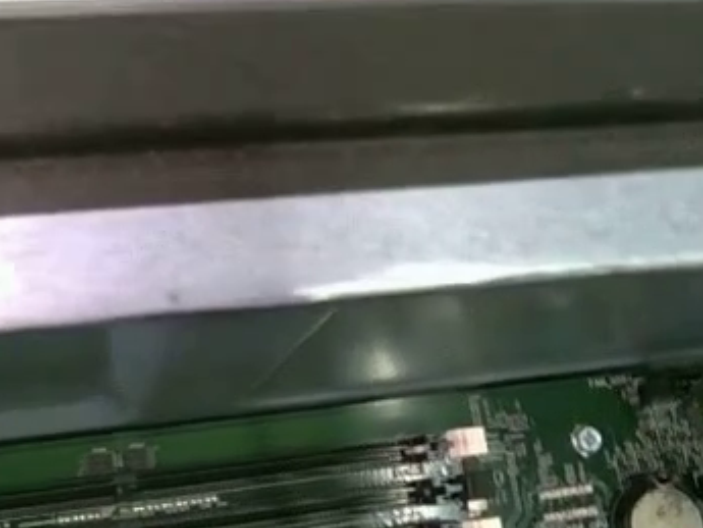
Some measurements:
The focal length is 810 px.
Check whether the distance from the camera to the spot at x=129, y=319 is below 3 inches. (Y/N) Y
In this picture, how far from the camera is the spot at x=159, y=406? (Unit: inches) 7
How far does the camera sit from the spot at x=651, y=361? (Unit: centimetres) 22
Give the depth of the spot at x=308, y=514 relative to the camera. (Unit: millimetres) 187
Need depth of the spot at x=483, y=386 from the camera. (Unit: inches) 8
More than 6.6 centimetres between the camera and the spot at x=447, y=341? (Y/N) Y
